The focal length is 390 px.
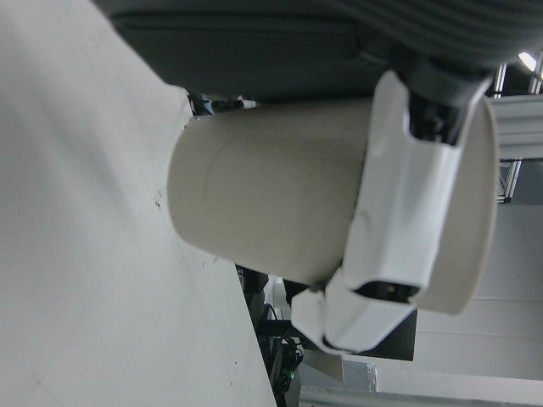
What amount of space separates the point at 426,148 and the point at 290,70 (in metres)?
0.033

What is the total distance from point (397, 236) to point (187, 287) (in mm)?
451

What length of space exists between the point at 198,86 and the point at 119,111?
30.3cm

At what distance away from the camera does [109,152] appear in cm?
35.4

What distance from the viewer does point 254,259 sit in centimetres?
12.1

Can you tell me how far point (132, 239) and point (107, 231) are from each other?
0.130 ft

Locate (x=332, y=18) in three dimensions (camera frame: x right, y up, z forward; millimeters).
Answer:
(11, 33, 71)

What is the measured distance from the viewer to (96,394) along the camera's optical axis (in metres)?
0.332

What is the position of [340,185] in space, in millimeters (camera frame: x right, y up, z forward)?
(18, 4, 103)

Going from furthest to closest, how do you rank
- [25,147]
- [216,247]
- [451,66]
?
[25,147] → [216,247] → [451,66]

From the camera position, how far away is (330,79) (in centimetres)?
8.9

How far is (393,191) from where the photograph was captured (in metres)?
0.079

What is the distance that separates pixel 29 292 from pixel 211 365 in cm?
36.1

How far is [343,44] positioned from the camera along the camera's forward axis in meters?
0.075

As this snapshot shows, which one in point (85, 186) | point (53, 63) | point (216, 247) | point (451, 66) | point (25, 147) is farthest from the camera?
point (85, 186)

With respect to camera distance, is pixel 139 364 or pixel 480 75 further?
pixel 139 364

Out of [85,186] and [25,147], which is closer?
[25,147]

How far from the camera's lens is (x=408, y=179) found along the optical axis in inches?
3.01

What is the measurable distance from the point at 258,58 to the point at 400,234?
47mm

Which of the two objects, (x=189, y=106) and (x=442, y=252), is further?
(x=189, y=106)

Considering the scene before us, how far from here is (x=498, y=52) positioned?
0.199 ft

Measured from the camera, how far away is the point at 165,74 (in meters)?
0.092

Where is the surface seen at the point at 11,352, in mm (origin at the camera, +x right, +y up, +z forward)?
(-170, -98, 254)
